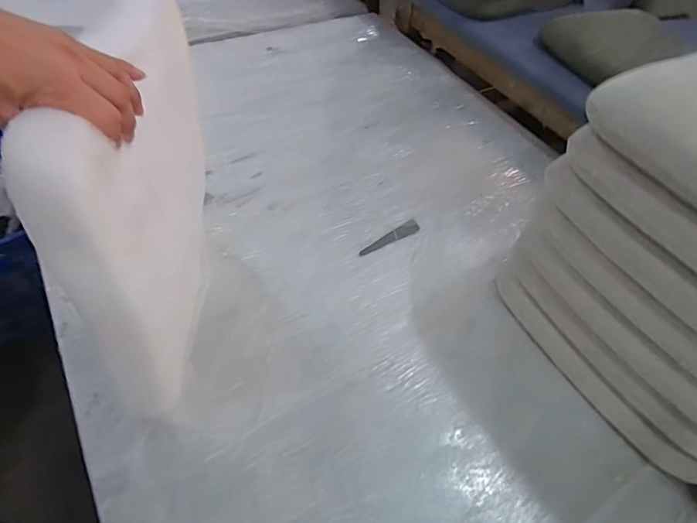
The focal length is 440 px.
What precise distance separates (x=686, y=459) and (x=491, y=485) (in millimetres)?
270

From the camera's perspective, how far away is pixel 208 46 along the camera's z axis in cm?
137.3

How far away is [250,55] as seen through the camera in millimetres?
1360

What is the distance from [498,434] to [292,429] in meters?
0.32

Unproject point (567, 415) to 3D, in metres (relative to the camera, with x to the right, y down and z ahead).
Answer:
(0.346, 0.243, 0.698)

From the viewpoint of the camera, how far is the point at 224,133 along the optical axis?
1117 mm

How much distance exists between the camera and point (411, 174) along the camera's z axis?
1063 millimetres

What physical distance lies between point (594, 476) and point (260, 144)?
0.96m

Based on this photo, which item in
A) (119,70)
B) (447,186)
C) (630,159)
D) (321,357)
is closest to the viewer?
(119,70)

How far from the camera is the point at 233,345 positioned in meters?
0.75

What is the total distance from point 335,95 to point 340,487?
99.8cm

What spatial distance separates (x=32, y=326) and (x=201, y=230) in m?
0.87

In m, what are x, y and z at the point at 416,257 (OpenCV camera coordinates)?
(0.141, -0.009, 0.910)

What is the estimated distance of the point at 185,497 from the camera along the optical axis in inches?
24.25

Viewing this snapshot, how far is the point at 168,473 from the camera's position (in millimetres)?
631

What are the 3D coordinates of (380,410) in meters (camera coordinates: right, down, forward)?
(0.051, 0.237, 0.704)

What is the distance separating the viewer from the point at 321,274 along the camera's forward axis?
2.827 ft

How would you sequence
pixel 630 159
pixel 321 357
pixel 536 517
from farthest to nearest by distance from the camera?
1. pixel 321 357
2. pixel 536 517
3. pixel 630 159

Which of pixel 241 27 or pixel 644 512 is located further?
pixel 241 27

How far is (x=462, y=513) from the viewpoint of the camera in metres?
0.62

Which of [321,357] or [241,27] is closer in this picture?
[321,357]

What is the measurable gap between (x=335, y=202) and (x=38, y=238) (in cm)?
67.6

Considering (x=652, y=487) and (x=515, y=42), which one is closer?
(x=652, y=487)
